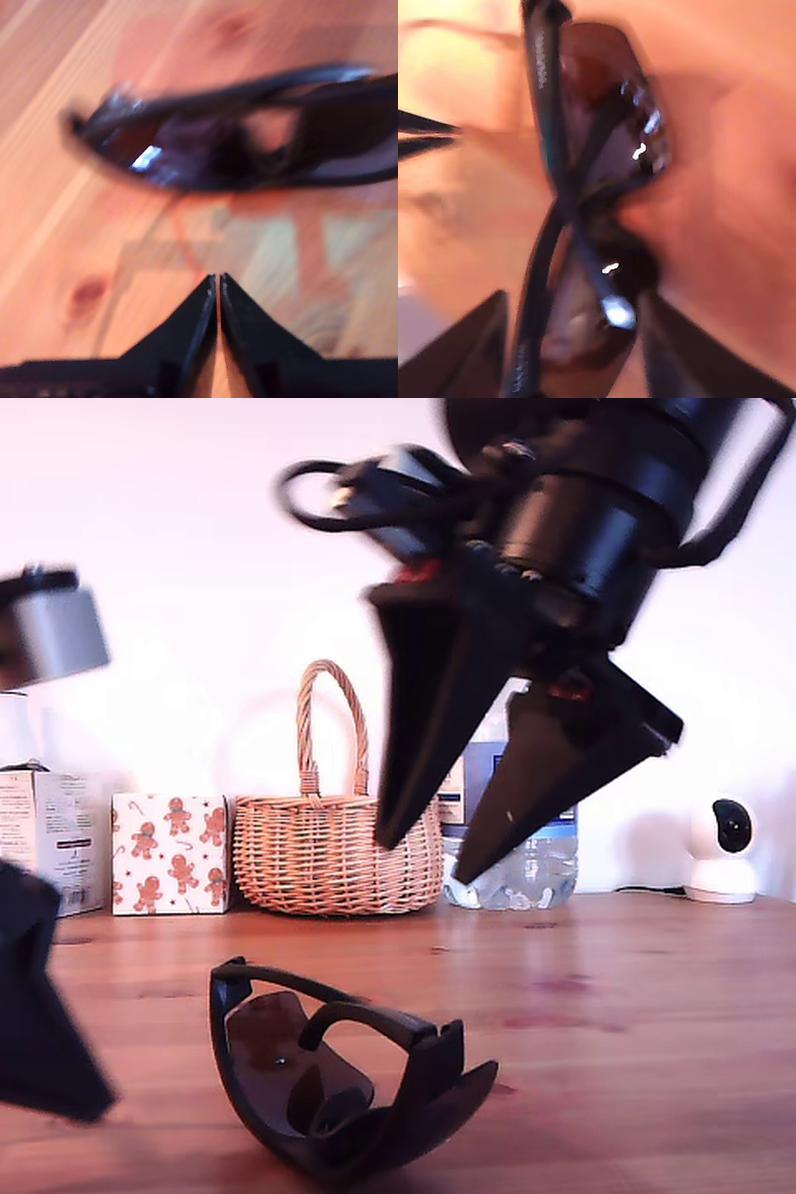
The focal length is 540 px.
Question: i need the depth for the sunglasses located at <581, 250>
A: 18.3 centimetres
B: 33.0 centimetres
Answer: A

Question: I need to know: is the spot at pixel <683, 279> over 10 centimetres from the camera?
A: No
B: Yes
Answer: B

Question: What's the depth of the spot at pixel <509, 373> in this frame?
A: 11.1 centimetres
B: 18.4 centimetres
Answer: B

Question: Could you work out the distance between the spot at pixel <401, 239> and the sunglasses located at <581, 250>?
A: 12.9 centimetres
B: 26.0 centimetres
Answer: A

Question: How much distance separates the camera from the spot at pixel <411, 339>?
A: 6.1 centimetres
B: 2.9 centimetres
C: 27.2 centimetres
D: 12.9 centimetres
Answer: C

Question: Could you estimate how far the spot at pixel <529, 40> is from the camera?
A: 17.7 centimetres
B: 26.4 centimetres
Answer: A

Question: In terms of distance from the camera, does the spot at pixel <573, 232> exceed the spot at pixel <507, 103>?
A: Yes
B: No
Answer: B

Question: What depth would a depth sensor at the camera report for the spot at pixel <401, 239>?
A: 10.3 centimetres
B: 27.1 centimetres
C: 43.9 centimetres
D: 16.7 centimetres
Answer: B

